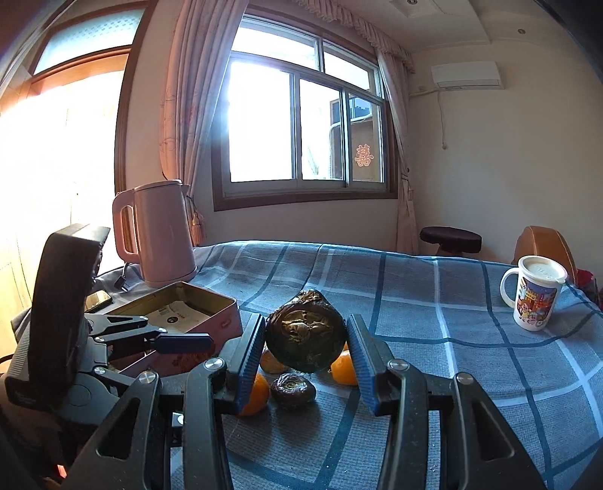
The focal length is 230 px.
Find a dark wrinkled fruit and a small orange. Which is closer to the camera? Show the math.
Dark wrinkled fruit: pixel (306, 334), depth ≈ 10.6 cm
Small orange: pixel (260, 392), depth ≈ 17.1 cm
Compare the depths: 10.6 < 17.1
Answer: dark wrinkled fruit
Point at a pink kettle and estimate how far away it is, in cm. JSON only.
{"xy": [164, 256], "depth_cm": 43.8}
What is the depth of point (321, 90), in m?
1.52
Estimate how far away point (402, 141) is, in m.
1.95
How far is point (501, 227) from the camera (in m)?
1.62
